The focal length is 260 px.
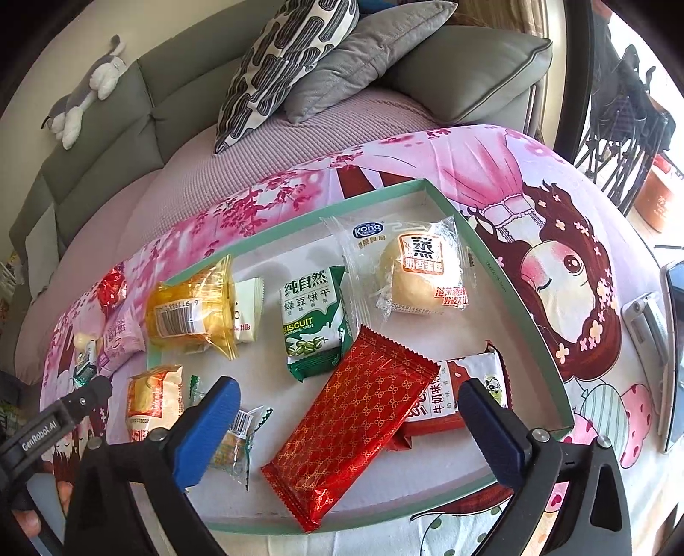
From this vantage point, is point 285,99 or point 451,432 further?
point 285,99

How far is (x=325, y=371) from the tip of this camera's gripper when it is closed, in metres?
0.05

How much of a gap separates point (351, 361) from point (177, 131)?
3.223 feet

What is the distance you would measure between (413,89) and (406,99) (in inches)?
1.07

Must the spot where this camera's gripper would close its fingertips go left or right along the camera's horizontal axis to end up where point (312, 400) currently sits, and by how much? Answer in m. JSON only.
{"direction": "left", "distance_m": 0.025}

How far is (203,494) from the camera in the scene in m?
0.14

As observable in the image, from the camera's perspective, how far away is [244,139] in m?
0.40

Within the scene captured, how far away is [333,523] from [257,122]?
0.56 m

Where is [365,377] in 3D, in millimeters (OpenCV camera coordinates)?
(10, 41, 139)

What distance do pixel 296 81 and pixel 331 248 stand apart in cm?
37.3

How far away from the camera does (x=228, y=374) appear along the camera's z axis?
19.1 cm

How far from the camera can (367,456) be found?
11.5cm

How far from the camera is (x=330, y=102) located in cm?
37.3

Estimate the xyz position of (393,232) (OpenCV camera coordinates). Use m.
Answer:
(0.028, -0.042, 0.154)

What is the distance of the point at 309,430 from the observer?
140 millimetres

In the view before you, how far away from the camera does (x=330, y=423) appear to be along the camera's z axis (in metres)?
0.14

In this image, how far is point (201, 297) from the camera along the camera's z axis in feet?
0.51

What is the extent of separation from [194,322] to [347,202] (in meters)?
0.16

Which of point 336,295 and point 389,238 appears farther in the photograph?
point 336,295

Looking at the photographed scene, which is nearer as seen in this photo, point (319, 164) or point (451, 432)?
point (451, 432)

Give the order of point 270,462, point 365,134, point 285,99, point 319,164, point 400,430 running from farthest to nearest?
point 285,99, point 365,134, point 319,164, point 270,462, point 400,430

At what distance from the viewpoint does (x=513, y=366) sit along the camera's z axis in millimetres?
146

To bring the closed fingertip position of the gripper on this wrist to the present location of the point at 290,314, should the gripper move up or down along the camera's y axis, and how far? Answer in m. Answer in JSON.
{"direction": "up", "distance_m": 0.028}

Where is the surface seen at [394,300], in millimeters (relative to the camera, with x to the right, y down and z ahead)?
(28, -1, 152)

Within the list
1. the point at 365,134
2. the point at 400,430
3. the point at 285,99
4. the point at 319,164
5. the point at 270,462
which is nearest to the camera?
the point at 400,430

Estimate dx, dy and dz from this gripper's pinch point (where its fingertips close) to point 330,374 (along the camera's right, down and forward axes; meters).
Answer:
(-0.013, 0.013, 0.047)

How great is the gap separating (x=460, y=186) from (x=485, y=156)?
3.18 inches
